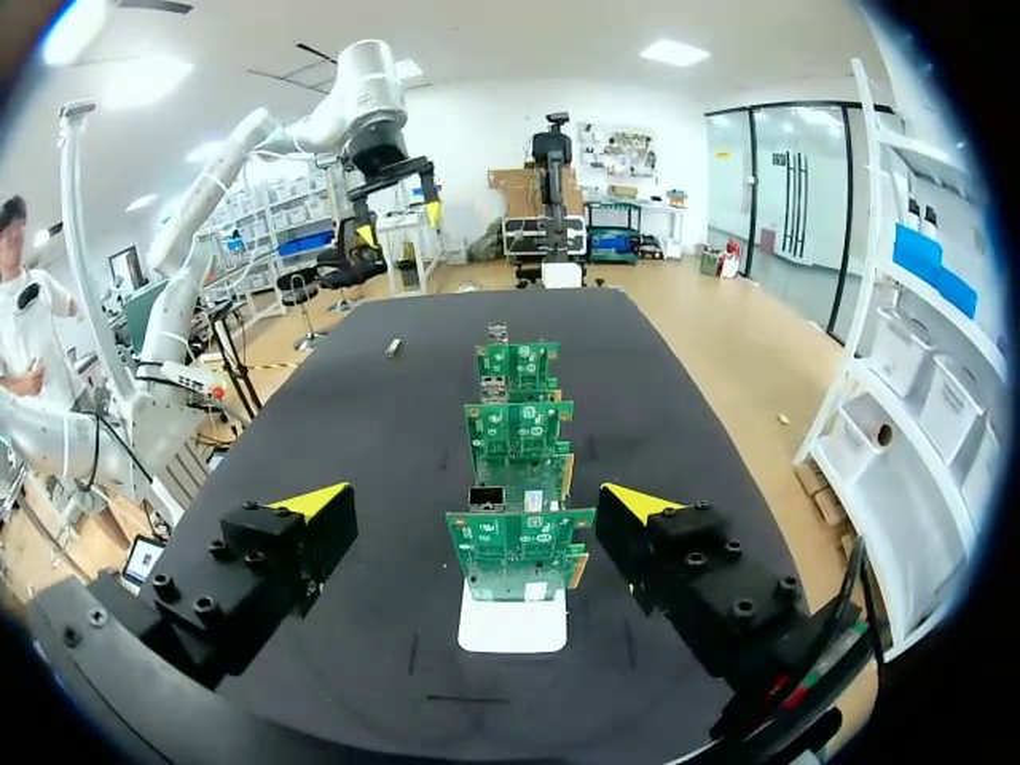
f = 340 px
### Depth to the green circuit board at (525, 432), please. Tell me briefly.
Maybe 210mm.

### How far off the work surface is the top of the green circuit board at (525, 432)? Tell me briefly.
Its top is 140mm up.

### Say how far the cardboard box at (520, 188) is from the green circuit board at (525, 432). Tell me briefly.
About 3820mm.

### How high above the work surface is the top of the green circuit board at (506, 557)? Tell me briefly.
Its top is 139mm up.

